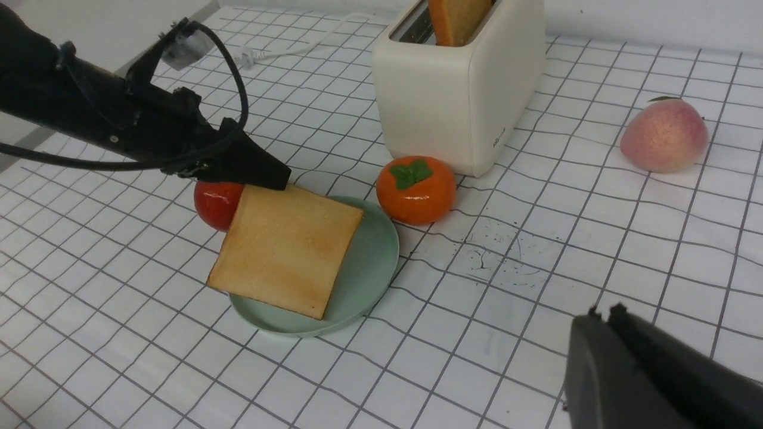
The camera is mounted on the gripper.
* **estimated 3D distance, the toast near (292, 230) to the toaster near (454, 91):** 20.7 centimeters
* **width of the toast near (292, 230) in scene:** 11.0 centimeters
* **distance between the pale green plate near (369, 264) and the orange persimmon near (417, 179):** 10.2 centimeters
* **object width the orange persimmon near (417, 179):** 8.4 centimeters
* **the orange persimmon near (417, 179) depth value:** 56.7 centimeters
